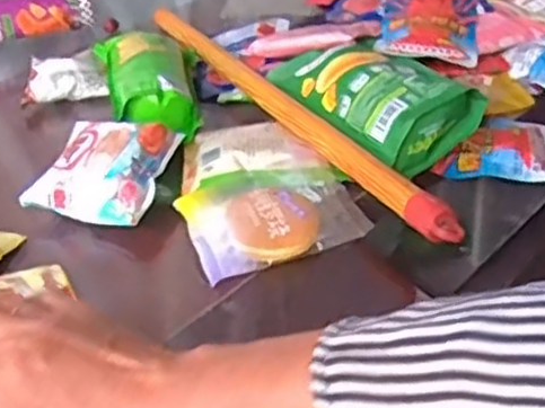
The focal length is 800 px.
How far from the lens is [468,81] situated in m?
0.784

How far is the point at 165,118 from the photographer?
0.731 m

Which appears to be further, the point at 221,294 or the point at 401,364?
the point at 221,294

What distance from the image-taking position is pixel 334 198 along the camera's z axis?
0.642 meters

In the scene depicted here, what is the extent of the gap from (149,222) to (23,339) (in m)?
0.286

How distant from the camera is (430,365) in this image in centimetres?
30.9

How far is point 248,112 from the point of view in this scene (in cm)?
82.5

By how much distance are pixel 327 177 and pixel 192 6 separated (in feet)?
2.311

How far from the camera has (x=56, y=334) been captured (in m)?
0.378

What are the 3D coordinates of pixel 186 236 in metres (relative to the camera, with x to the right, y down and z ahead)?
(-0.068, 0.026, 0.634)

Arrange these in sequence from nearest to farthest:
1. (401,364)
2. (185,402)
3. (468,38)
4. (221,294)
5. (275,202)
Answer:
(401,364)
(185,402)
(221,294)
(275,202)
(468,38)

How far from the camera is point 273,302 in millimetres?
637

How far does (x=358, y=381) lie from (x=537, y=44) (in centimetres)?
58.8

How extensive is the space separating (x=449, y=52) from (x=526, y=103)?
87 mm

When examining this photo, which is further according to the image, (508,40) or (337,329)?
(508,40)

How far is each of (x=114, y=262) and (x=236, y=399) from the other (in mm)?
321

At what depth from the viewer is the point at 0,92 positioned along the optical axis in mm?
1026

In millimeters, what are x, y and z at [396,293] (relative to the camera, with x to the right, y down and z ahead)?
(101, 73, 653)

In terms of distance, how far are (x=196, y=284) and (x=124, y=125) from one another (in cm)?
17.6

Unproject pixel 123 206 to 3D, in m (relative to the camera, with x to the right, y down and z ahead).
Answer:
(-0.119, 0.002, 0.640)

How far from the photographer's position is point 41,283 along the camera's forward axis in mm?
596

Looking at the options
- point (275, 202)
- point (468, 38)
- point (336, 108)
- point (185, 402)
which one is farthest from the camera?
point (468, 38)

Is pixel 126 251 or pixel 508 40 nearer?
pixel 126 251
